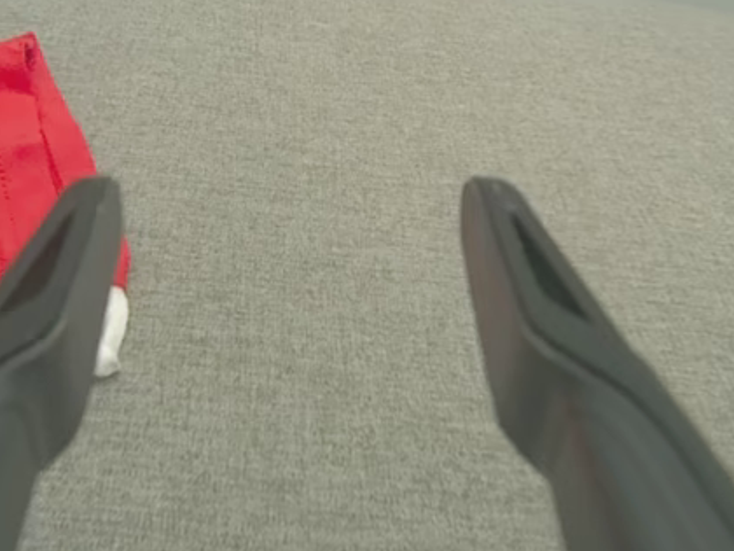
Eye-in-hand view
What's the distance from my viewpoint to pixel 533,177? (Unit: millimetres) Approximately 298 mm
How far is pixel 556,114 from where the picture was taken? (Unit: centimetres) Approximately 33.2 cm
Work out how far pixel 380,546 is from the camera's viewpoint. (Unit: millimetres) Approximately 197 mm
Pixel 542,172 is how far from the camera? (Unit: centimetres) Approximately 30.0 cm
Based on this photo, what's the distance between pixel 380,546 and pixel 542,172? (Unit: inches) Approximately 6.0 in
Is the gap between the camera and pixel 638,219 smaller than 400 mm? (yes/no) Yes
